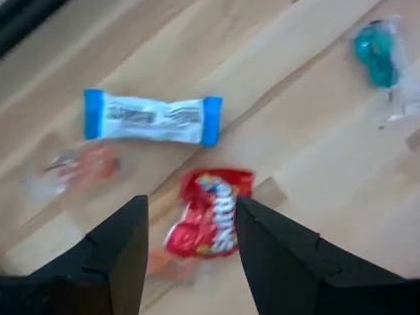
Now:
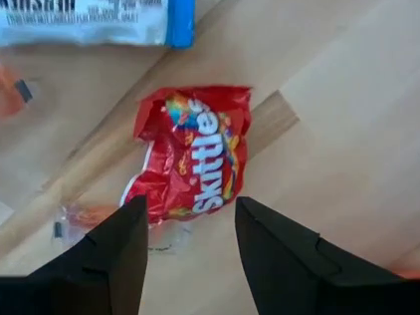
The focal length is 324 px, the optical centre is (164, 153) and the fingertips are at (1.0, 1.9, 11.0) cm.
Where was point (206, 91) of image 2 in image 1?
[224, 172]
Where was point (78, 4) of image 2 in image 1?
[156, 120]
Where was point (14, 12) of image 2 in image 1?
[123, 122]
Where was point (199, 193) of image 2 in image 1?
[216, 236]
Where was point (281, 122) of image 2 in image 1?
[275, 197]
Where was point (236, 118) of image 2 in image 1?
[243, 189]
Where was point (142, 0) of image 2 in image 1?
[190, 119]
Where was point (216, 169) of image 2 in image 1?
[228, 220]
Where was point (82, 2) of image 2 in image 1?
[158, 119]
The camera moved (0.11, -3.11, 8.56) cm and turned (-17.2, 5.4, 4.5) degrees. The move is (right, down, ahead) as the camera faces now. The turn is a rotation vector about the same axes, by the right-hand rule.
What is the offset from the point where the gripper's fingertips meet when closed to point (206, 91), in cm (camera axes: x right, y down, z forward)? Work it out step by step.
Match in image 1: (224, 172)
Lens distortion: small
Without the rotation = (224, 172) rotated by (17.2, -5.4, -4.5) degrees = (191, 70)
Shift in y = 70 - 91 = -21 px
Pixels from centre = 70 - 153 = -83 px
Depth = (focal length × move down - pixels from centre × move ahead) / shift = (324 × (-3.11) - (-83) × 8.56) / (-21) = (-1007.64 - (-710.48)) / (-21) = -297.16 / (-21) = 14.2 cm
Right of the camera = (x - centre x) × depth / focal length = (206 - 164) × 14.2 / 324 = 1.8 cm
Down from the camera = (y - centre y) × depth / focal length = (91 - 153) × 14.2 / 324 = -2.7 cm
From the fingertips = (right, down, depth) - fingertips = (1.8, -2.7, 14.2) - (1.0, 1.9, 11.0) = (0.8, -4.6, 3.2) cm
Between the fingers? no
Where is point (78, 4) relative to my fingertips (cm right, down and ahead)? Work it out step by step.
Match in image 1: (156, 120)
Lens distortion: small
Without the rotation = (156, 120) rotated by (17.2, -5.4, -4.5) degrees = (116, 17)
Shift in x = 116 - 78 = 38 px
Pixels from centre = 116 - 164 = -48 px
Depth = (focal length × move right - pixels from centre × move ahead) / shift = (324 × 0.11 - (-48) × 8.56) / 38 = (35.64 - (-410.88)) / 38 = 446.52 / 38 = 11.8 cm
Right of the camera = (x - centre x) × depth / focal length = (78 - 164) × 11.8 / 324 = -3.1 cm
Down from the camera = (y - centre y) × depth / focal length = (4 - 153) × 11.8 / 324 = -5.4 cm
From the fingertips = (right, down, depth) - fingertips = (-3.1, -5.4, 11.8) - (1.0, 1.9, 11.0) = (-4.1, -7.3, 0.8) cm
Between the fingers? no
